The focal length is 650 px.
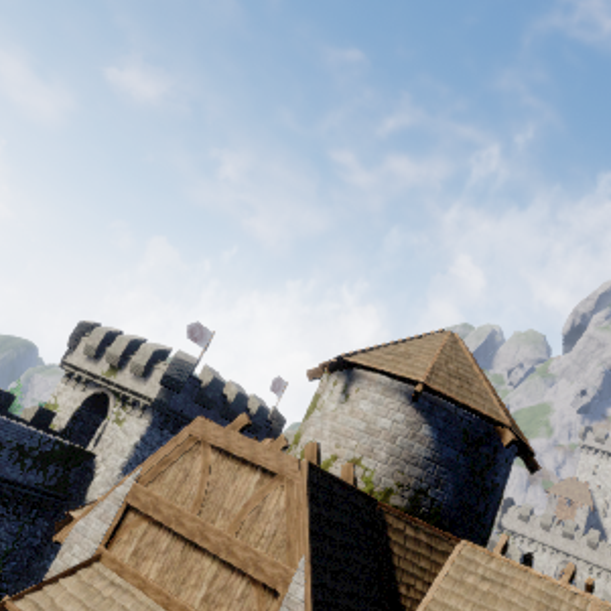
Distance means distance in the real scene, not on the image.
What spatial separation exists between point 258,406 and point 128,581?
3267 centimetres

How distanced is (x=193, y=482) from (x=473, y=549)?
20.3ft

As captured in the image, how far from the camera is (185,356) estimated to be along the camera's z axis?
137 ft

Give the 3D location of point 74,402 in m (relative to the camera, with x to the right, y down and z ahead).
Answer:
(-14.13, 5.86, 45.58)

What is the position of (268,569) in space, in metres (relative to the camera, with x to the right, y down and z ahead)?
(-0.46, 4.41, 12.15)

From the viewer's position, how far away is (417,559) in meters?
14.6

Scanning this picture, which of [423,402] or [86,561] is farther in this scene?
[423,402]

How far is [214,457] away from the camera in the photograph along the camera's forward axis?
553 inches

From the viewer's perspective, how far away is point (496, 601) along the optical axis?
1368cm

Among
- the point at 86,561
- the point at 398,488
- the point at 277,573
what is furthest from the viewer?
the point at 398,488

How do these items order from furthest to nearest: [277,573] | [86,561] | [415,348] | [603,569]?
[603,569] → [415,348] → [86,561] → [277,573]

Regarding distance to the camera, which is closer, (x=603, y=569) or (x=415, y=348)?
(x=415, y=348)

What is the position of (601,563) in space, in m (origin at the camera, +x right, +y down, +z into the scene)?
(36.59, 31.10, 80.07)

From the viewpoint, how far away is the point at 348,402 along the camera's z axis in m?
16.8

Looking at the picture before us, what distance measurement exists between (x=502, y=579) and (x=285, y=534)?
498 centimetres

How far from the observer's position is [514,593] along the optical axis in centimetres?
1368

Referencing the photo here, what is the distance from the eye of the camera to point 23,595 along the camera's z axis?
46.1ft

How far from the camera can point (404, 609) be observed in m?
13.9

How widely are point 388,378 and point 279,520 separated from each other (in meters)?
5.02

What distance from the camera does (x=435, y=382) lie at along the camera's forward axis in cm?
1601

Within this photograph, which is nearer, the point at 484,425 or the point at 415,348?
the point at 484,425

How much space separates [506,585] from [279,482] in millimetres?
5316

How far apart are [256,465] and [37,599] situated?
4.58 meters
